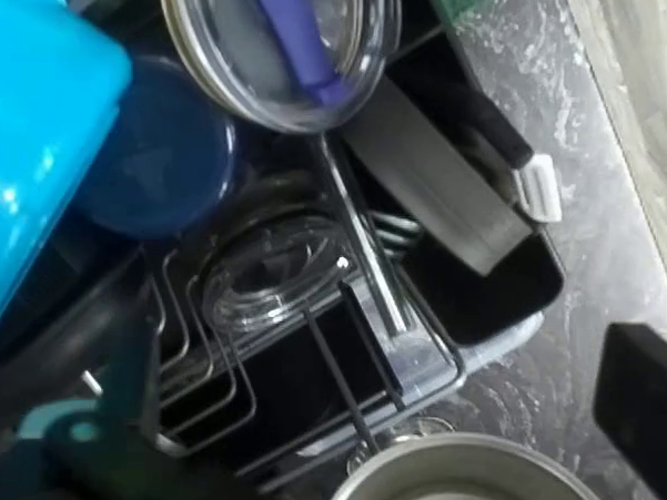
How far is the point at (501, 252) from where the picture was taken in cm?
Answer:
28.0 centimetres
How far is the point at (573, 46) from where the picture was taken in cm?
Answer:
49.6 centimetres
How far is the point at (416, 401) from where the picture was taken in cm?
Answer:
41.7 centimetres
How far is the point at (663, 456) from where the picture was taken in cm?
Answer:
14.7 centimetres
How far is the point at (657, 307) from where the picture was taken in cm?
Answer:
70.9 centimetres
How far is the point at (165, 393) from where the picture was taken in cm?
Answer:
45.6 centimetres
